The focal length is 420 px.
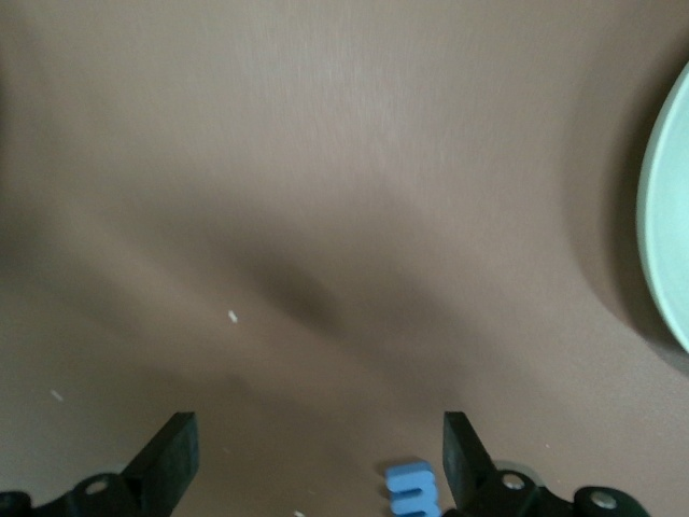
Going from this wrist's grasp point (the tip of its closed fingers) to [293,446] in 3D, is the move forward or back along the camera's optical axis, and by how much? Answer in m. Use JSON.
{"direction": "forward", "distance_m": 0.046}

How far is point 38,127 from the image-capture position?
177 mm

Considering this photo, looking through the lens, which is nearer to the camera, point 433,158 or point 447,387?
point 433,158

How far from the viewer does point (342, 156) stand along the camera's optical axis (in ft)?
0.597

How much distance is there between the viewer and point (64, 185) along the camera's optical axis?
182mm

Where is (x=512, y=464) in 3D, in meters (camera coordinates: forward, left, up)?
(0.216, -0.086, -0.105)

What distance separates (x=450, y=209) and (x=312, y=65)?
3.38 inches

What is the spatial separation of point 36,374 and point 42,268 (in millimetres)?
53

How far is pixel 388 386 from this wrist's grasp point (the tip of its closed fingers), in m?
0.051

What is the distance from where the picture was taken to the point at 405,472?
0.210 metres

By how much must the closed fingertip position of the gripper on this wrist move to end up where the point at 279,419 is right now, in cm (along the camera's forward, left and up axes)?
(4.3, 2.4, -1.6)

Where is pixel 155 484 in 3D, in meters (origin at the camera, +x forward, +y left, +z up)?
(0.117, 0.055, -0.063)

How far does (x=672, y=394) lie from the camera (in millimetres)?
209

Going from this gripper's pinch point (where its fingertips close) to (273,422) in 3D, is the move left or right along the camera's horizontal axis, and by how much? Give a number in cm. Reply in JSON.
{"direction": "left", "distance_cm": 2.7}

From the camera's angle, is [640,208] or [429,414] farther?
[429,414]

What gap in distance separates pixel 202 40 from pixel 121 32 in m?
0.033

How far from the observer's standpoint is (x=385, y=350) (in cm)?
20.1

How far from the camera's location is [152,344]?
0.198 meters

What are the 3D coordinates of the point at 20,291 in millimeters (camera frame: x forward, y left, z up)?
(191, 151, -13)

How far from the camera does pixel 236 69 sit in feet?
0.571

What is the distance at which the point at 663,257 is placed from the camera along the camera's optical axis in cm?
17.7

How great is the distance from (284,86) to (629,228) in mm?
168

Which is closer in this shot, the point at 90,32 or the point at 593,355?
the point at 90,32

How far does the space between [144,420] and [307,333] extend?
94 millimetres

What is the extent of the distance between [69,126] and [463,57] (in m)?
0.170
